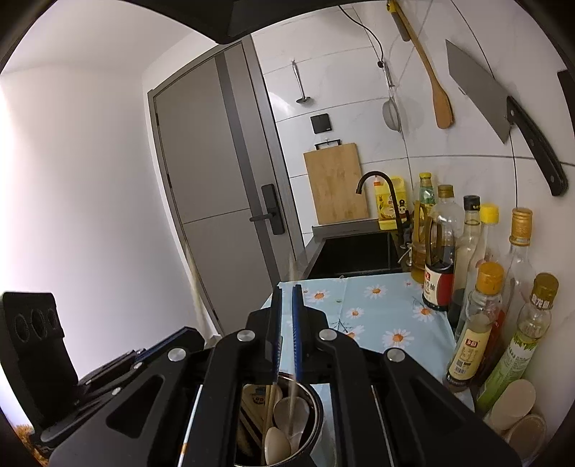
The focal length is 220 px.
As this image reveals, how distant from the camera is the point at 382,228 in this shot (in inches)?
37.46

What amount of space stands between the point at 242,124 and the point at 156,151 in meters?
0.73

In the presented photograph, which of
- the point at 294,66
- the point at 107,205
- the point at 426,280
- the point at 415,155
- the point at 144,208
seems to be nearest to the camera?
the point at 426,280

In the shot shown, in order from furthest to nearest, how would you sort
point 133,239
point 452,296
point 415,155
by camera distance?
1. point 133,239
2. point 415,155
3. point 452,296

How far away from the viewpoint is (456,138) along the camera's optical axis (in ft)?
1.05

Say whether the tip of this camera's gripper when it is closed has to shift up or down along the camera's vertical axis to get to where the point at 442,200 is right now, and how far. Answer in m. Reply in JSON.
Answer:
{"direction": "up", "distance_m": 0.111}

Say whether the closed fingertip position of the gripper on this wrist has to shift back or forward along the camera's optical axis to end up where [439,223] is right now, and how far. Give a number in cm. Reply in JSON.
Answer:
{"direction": "forward", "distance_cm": 22.3}

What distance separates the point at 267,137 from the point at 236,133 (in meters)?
0.20

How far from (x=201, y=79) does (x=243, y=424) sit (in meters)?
1.56

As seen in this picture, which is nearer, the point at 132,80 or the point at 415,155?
the point at 415,155

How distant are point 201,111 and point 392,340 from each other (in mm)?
1442

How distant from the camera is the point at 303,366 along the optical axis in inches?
2.81

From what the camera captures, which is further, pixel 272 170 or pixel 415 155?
pixel 272 170

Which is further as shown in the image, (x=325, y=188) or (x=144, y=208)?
(x=144, y=208)

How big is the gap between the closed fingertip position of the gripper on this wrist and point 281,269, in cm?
119.8

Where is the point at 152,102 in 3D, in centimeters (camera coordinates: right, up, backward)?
(-99.5, 102.0, -119.6)

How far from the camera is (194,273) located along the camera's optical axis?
1.57 meters

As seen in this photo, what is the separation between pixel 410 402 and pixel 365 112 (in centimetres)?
107.8

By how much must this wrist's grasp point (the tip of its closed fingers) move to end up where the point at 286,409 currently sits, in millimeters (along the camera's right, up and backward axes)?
(0, -126, -34)

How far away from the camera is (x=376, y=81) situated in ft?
2.53

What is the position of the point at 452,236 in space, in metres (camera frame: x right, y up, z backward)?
(0.316, 0.004, -0.331)

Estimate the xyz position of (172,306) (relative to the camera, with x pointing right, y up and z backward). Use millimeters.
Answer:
(-828, -498, -1413)

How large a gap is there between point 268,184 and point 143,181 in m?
0.92

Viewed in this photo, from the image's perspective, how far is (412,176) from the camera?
0.87 meters

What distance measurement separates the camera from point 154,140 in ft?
4.26

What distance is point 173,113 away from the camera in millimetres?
1190

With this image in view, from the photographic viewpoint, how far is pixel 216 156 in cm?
120.9
